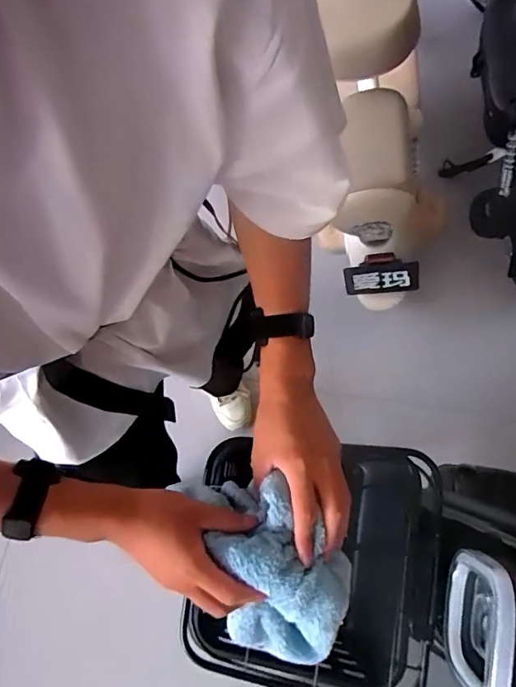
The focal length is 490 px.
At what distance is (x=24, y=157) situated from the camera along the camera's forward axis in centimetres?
23.7

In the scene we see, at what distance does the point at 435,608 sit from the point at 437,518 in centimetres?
10.4

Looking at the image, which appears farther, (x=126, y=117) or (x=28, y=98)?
(x=126, y=117)

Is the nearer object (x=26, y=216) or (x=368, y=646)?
(x=26, y=216)

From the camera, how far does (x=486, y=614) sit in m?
0.504

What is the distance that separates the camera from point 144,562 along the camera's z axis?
0.409m

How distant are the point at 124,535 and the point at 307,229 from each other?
294mm

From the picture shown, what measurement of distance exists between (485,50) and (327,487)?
1.533m

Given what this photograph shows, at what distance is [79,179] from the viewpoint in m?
0.266

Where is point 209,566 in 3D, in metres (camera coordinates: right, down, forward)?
(-0.039, 0.180, 0.402)

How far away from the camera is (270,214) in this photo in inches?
15.76

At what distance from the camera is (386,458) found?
72.0cm

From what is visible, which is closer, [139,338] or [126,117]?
[126,117]

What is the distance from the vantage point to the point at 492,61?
4.428 feet

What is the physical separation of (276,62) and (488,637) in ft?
1.787

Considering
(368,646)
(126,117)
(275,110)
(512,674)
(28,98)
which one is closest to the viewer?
(28,98)

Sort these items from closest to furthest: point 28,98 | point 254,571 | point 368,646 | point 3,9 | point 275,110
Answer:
point 3,9
point 28,98
point 275,110
point 254,571
point 368,646

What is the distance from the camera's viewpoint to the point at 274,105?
0.292m

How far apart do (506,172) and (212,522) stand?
1.225 m

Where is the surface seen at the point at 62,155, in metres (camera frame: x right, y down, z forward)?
(-0.099, -0.095, 0.249)

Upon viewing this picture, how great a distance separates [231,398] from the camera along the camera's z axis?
1.315m

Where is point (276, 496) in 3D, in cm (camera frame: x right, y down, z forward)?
(1.5, 12.9, 41.9)

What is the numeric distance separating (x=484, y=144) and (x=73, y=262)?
2.242 metres
